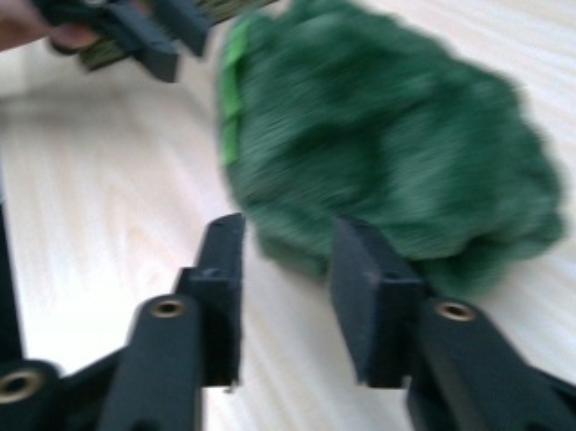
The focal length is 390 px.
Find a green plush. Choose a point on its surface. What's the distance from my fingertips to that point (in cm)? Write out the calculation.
Where the fingertips would meet: at (279, 239), depth ≈ 11.2 cm
Green plush: at (378, 132), depth ≈ 14.3 cm
Forward = object depth - fingertip depth = 14.3 - 11.2 = 3.1 cm
Right of the fingertips ≈ 3.9 cm
Down from the fingertips ≈ -3.7 cm
Total distance = √(forward² + right² + down²) = √(3.1² + 3.9² + (-3.7)²) = 6.2 cm
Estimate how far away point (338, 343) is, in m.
0.164
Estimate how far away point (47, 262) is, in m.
0.219
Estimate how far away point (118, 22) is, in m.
0.193
